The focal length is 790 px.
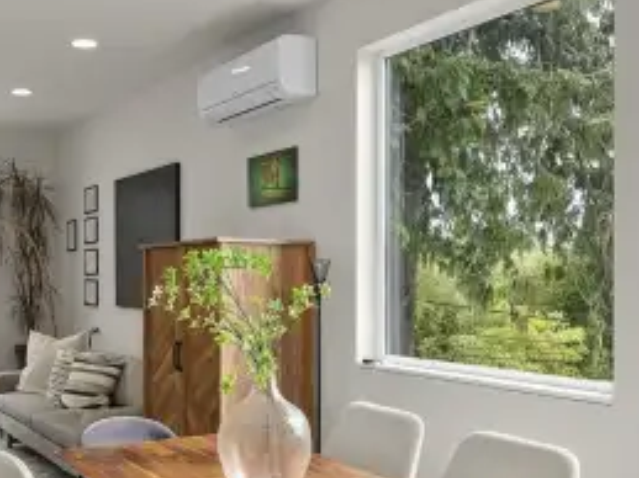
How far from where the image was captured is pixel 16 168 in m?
6.68

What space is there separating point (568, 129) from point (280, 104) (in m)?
1.50

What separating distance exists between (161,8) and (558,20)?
1.84 meters

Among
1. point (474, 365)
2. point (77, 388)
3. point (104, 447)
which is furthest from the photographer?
point (77, 388)

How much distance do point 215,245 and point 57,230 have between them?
11.7 ft

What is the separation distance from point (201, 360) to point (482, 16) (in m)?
1.98

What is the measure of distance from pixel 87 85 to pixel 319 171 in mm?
2185

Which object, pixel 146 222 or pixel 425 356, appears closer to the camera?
pixel 425 356

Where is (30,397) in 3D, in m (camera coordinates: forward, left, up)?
(5.29, 2.06, -1.14)

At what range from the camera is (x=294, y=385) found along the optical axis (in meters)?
3.90

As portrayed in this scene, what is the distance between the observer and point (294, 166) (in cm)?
421

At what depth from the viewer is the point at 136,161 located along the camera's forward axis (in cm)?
567

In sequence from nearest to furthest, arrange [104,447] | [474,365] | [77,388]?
1. [104,447]
2. [474,365]
3. [77,388]

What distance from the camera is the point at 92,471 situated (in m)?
2.31

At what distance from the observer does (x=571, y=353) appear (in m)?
3.14

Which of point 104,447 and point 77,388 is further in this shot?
point 77,388

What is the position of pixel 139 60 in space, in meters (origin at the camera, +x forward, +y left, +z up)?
(4.85, 1.13, 1.11)

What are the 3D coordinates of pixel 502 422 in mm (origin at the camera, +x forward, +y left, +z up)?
(3167, -659, -702)

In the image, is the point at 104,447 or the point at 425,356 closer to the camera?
the point at 104,447

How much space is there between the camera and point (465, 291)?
357 cm

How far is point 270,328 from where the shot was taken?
225 centimetres

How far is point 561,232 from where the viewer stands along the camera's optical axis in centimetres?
321

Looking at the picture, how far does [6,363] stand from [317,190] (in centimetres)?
397
